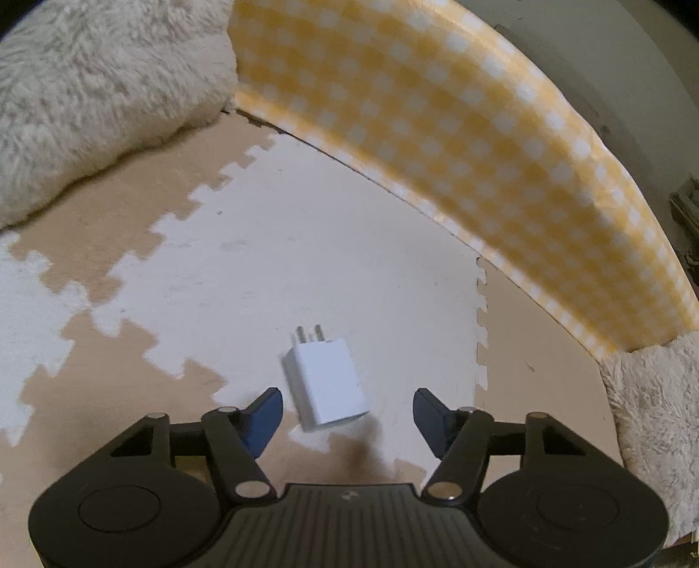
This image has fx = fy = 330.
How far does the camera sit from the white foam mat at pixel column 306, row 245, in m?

0.256 m.

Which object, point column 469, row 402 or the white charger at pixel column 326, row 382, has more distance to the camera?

Point column 469, row 402.

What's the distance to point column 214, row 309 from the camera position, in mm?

191 mm.

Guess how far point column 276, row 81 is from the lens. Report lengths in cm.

29.5 cm.

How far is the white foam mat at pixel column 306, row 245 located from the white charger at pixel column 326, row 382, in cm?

12.5 cm.

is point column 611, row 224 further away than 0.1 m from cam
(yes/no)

Yes.

